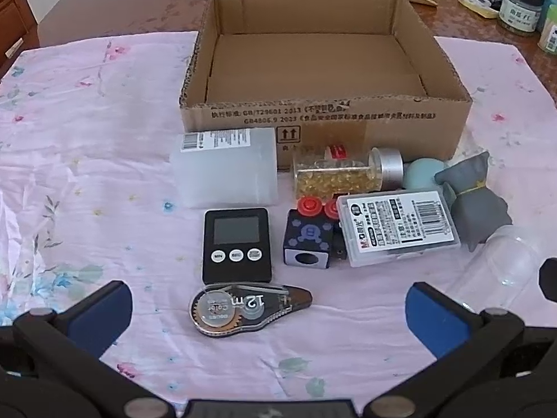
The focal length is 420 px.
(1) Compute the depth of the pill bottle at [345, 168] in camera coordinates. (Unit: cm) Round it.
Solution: About 33 cm.
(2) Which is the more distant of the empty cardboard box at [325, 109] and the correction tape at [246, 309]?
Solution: The empty cardboard box is the more distant one.
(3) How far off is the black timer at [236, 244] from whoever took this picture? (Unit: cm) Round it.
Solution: Depth: 32 cm.
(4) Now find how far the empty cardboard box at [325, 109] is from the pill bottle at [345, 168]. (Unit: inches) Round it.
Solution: I get 2 in.
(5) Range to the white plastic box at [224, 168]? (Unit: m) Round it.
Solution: Close to 0.32 m.
